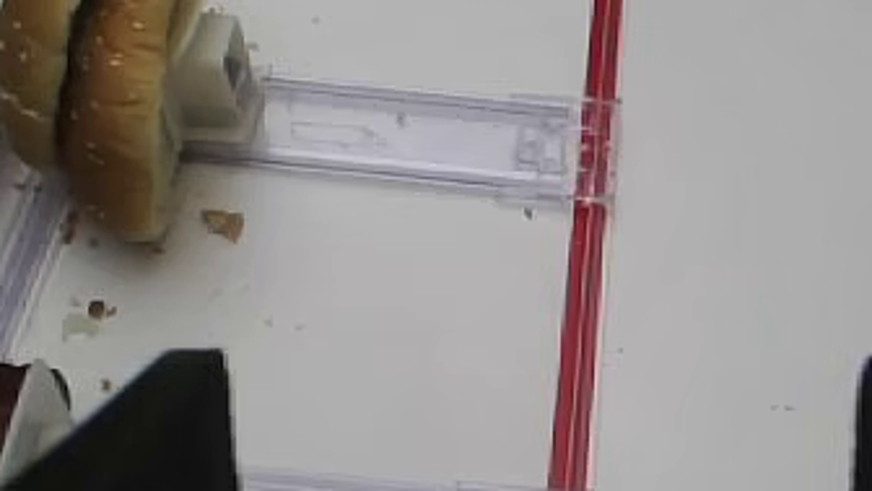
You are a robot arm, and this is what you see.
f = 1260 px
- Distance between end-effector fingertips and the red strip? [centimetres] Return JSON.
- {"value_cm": 25.6}
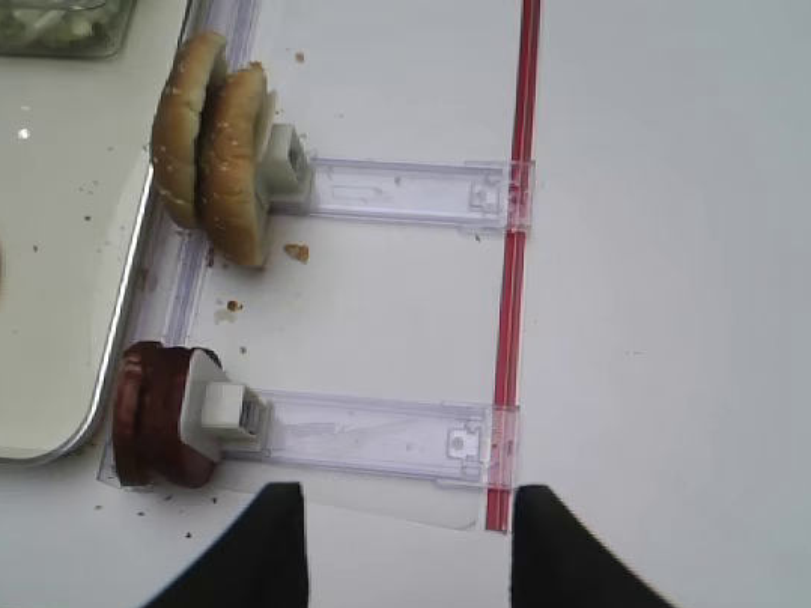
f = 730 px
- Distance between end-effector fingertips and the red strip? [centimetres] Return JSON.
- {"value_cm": 25.2}
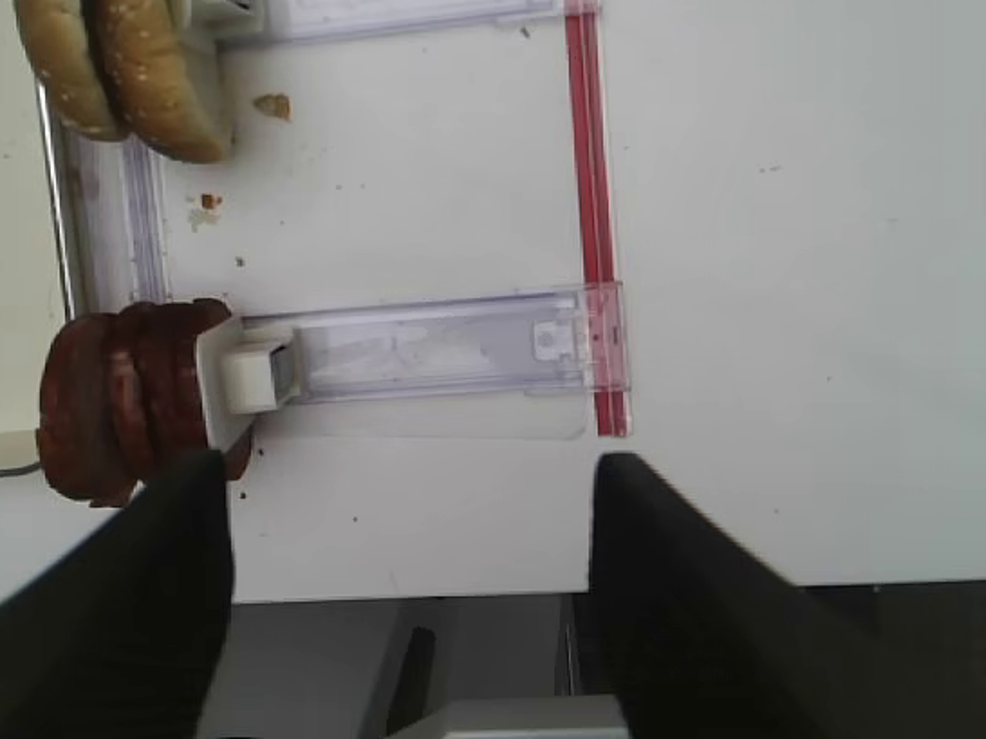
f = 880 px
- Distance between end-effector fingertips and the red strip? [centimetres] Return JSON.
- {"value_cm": 22.4}
